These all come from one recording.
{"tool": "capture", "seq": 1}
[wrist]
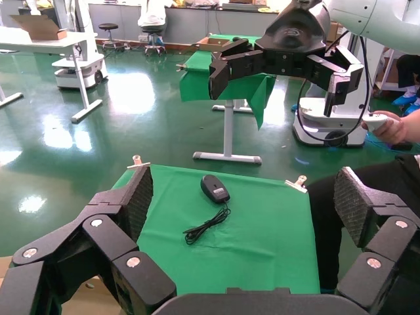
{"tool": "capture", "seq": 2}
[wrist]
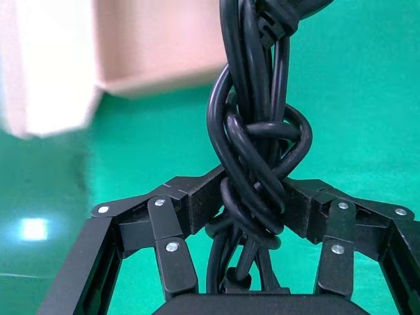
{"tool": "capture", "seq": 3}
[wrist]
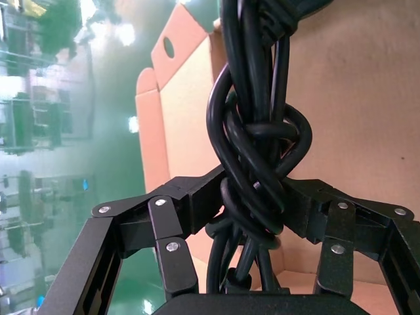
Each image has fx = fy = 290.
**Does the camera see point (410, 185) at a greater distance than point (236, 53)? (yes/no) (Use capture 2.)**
yes

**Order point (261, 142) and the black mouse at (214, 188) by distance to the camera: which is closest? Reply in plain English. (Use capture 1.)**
Measured from the camera, the closer of point (261, 142) and the black mouse at (214, 188) is the black mouse at (214, 188).

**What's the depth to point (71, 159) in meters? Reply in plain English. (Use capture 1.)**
Point (71, 159) sits 2.49 meters from the camera.

